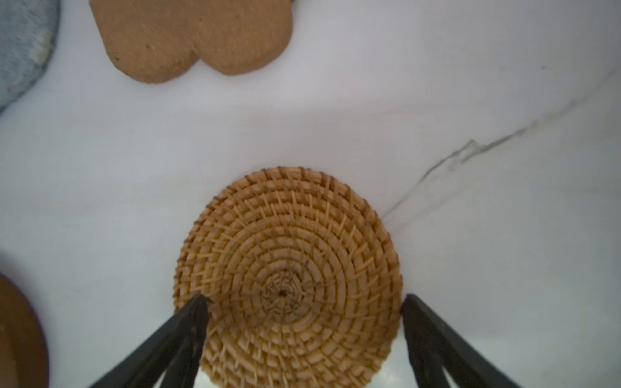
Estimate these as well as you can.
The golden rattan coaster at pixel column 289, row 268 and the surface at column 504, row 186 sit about 4.2 inches from each other.
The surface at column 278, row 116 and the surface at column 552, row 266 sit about 5.6 inches from each other.
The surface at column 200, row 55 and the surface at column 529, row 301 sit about 7.4 inches from each other.
